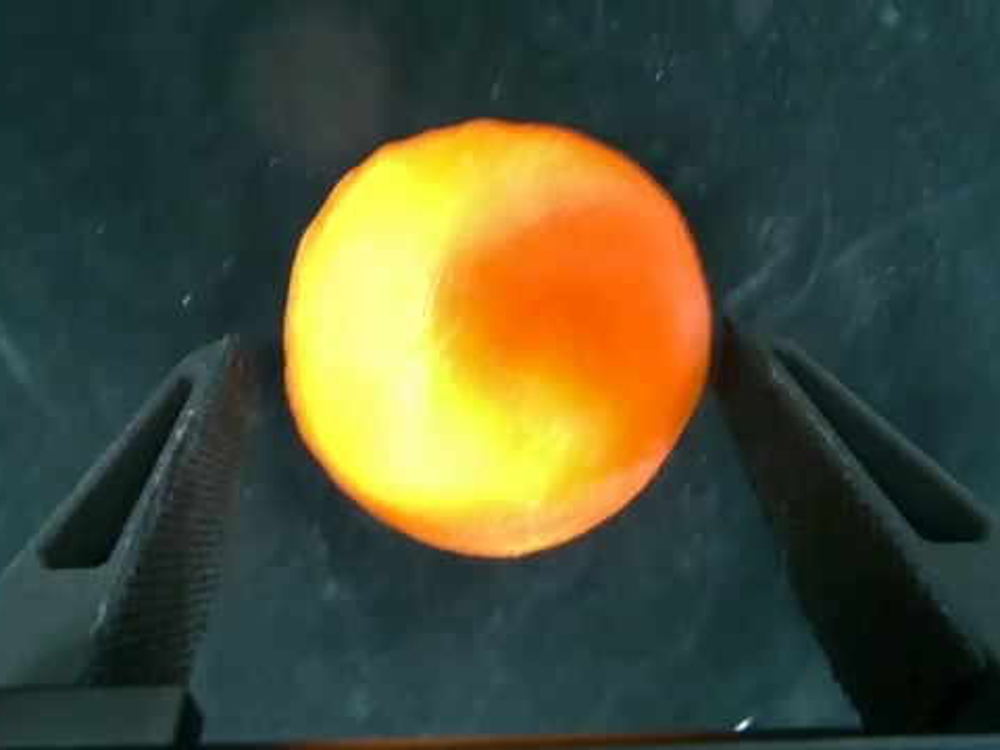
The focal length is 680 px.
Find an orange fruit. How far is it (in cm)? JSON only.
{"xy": [496, 336], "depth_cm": 8.9}
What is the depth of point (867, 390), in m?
0.188
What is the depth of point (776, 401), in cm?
10.1
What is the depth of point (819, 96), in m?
0.163
